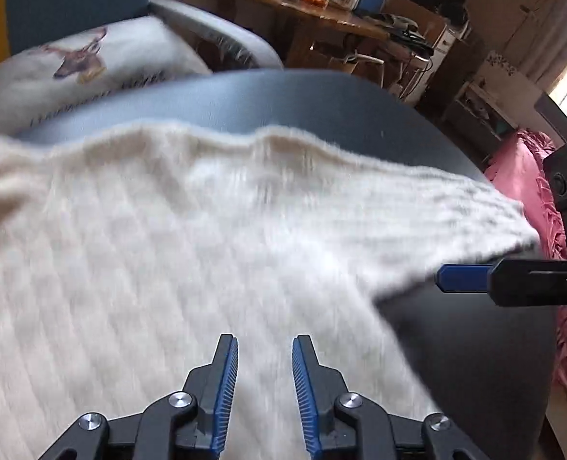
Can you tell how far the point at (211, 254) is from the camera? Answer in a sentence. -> By my estimate, the point at (211, 254) is 166 mm from the camera.
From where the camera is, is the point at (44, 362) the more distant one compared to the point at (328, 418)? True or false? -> true
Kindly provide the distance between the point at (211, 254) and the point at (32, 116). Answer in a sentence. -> The point at (211, 254) and the point at (32, 116) are 493 mm apart.
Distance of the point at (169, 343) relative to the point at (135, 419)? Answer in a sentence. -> As the crow flies, the point at (135, 419) to the point at (169, 343) is 65 mm.
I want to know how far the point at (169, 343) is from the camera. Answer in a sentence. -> In camera coordinates, the point at (169, 343) has a depth of 128 mm.
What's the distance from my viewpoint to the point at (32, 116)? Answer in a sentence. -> The distance from the camera to the point at (32, 116) is 357 mm.
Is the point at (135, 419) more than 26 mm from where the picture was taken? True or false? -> true
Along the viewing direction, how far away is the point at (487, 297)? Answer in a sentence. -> The point at (487, 297) appears at a camera distance of 242 mm.
